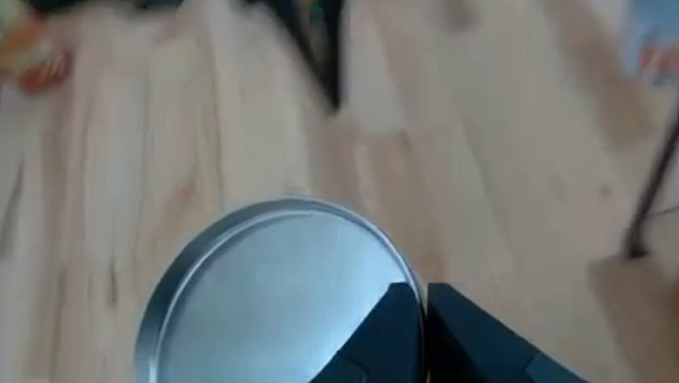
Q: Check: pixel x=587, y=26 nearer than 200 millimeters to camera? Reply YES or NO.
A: NO
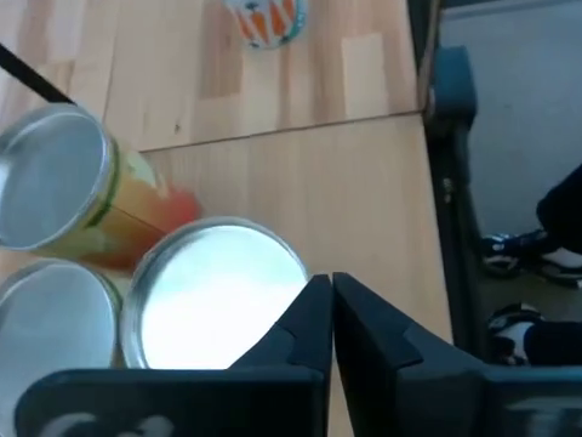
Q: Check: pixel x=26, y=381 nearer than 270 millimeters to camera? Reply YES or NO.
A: YES
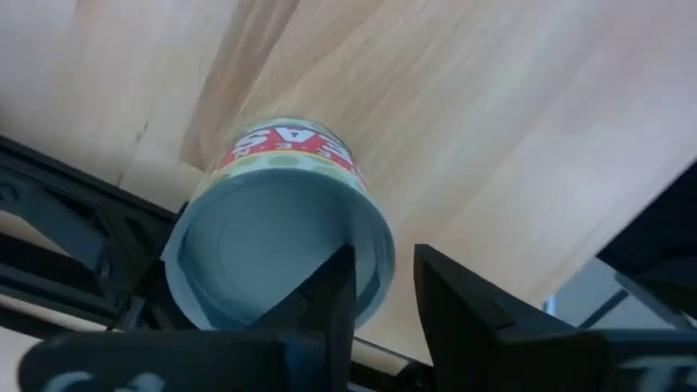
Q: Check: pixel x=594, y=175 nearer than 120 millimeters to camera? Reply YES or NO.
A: NO
